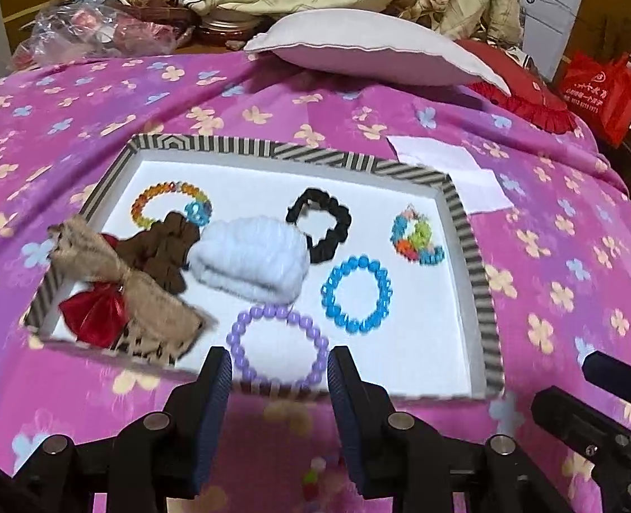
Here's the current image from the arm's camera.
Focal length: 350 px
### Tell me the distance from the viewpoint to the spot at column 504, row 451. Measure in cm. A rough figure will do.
Approximately 7 cm

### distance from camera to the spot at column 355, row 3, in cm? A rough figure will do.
Approximately 63 cm

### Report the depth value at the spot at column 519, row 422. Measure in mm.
Approximately 215 mm

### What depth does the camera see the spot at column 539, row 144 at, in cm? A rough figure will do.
Approximately 49 cm

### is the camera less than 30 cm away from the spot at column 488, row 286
Yes

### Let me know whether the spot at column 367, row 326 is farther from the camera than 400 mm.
No

